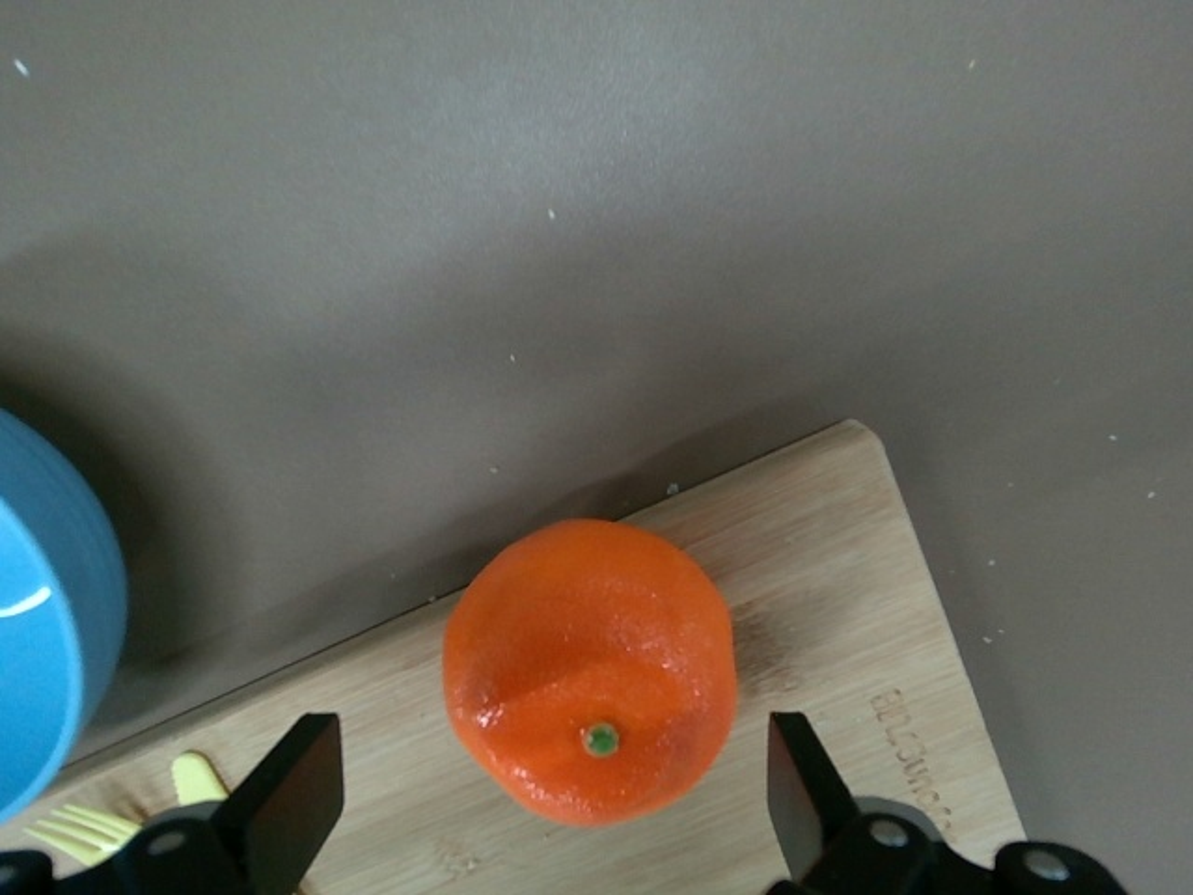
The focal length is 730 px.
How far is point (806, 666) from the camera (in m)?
0.22
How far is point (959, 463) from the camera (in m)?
0.22
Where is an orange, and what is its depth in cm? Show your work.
Location: (589, 679)
Edge pixels: (488, 564), (699, 775)
Size in the image = sqrt((699 - 488)^2 + (775 - 564)^2) = 298 px
Actual size: about 7.1 cm
Distance from the camera = focal length * actual size / size in the image = 730 * 7.1 / 298 = 17.4 cm
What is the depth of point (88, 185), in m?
0.19
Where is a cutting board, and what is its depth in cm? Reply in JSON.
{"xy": [806, 539], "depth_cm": 21.0}
